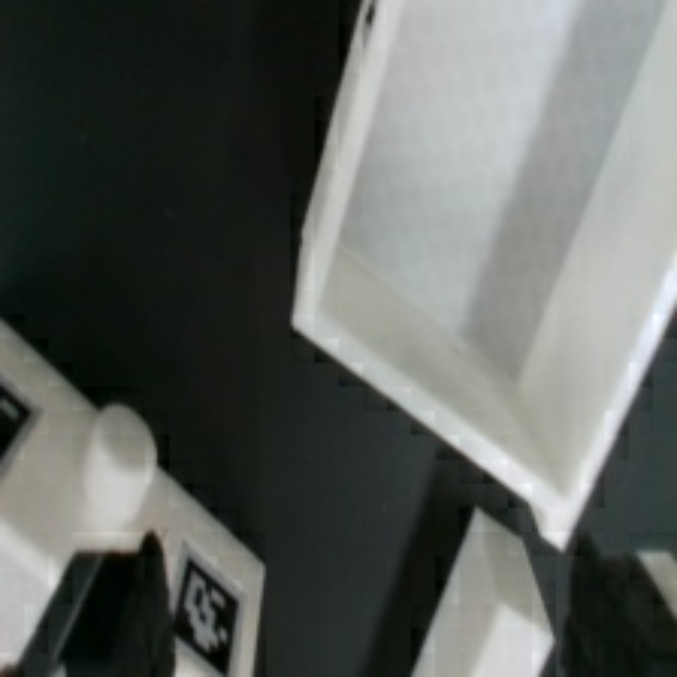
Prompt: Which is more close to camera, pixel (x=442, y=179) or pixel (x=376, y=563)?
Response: Pixel (x=442, y=179).

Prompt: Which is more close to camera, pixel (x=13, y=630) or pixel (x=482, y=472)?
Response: Pixel (x=13, y=630).

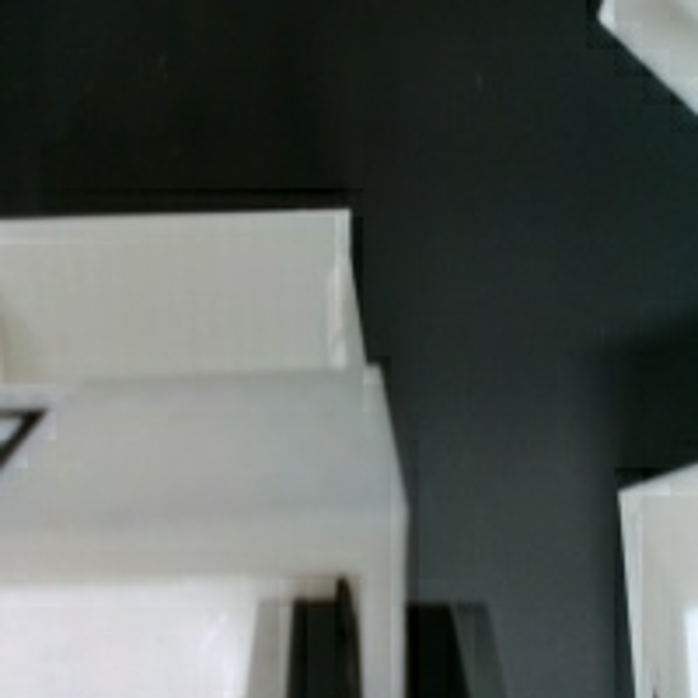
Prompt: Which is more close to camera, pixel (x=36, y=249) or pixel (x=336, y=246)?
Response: Pixel (x=36, y=249).

